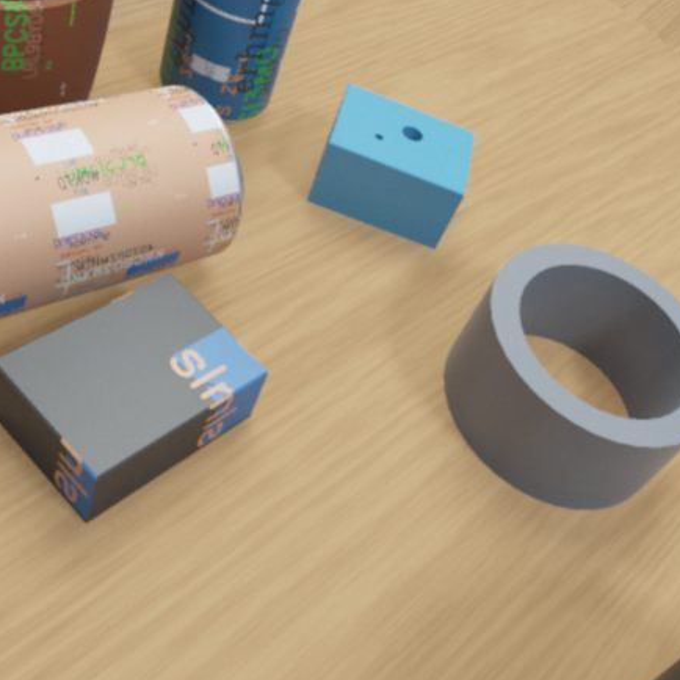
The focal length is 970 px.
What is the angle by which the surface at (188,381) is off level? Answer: 0°
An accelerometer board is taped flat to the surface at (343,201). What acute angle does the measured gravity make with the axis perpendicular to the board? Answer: 90°
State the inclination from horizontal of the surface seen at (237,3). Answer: 90°
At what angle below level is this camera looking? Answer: 48°
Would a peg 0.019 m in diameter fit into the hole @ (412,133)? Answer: no
